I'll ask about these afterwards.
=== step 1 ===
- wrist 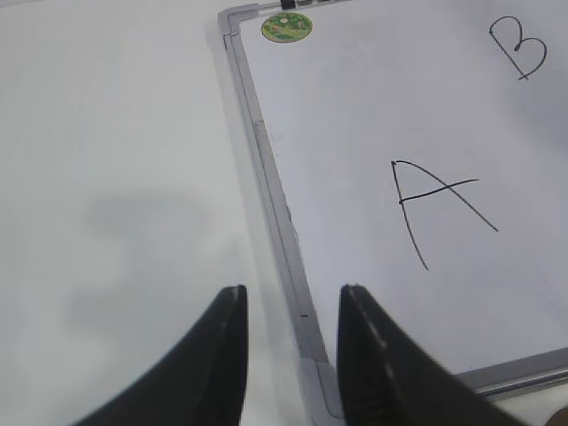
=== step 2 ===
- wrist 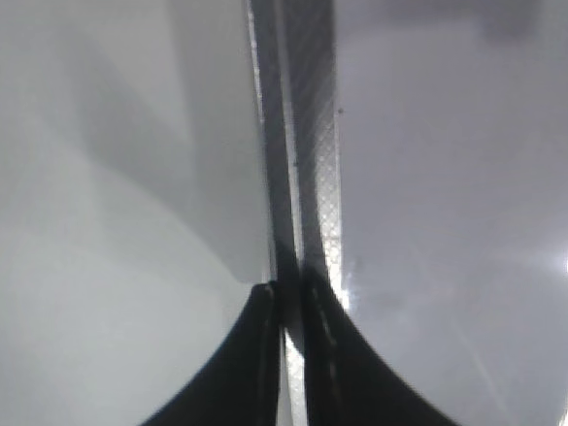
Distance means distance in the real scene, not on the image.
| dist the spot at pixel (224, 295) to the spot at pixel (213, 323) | 1.0 centimeters |
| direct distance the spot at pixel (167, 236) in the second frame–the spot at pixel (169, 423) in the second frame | 6.6 centimeters |
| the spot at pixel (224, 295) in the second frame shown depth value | 13.7 centimeters |
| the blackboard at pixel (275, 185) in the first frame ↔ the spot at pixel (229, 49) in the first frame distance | 21.0 centimeters |
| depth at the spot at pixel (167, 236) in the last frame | 12.6 centimeters |
